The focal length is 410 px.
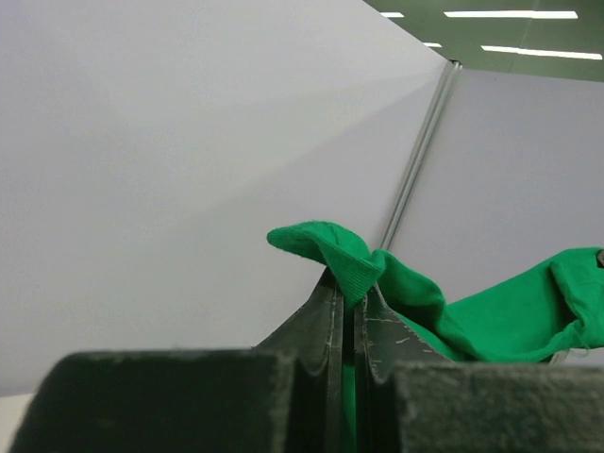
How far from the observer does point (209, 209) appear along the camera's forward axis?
879 millimetres

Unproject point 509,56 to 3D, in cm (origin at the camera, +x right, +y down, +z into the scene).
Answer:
(153.9, -126.9, 285.6)

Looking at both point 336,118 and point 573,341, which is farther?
point 336,118

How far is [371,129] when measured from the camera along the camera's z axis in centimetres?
103.0

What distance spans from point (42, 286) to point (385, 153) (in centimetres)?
81.1

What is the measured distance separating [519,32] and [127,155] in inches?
114.69

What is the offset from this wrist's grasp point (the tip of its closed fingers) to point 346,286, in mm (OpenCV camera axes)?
(-4, -2, -30)

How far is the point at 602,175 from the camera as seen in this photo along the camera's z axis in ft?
2.607

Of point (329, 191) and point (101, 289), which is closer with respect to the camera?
point (101, 289)

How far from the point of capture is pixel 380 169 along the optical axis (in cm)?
109.8

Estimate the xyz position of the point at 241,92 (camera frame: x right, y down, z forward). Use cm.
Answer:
(-11.7, -26.5, 81.9)

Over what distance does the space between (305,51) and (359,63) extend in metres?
0.149

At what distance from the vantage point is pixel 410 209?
1160mm

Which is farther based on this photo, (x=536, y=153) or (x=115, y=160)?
(x=536, y=153)

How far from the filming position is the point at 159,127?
2.519 feet

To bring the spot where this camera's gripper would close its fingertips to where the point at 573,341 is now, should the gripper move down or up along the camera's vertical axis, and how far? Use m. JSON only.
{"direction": "down", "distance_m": 0.084}

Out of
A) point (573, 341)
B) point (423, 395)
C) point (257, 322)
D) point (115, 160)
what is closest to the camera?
point (423, 395)

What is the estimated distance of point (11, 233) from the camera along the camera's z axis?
0.714 m

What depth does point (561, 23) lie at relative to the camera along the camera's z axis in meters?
2.513

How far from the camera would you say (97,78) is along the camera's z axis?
2.265 feet

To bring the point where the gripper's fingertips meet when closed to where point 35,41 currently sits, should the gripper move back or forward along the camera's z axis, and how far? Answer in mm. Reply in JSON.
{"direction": "forward", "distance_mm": 485}

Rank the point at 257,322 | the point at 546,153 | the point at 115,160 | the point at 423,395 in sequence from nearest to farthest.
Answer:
the point at 423,395, the point at 115,160, the point at 546,153, the point at 257,322

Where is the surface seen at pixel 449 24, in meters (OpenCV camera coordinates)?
(1.062, -1.456, 2.809)

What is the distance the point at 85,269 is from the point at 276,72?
0.527m

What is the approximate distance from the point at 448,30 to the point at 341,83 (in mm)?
2417

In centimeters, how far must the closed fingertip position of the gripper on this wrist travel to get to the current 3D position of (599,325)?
34.0

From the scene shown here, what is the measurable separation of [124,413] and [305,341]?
2.08 inches
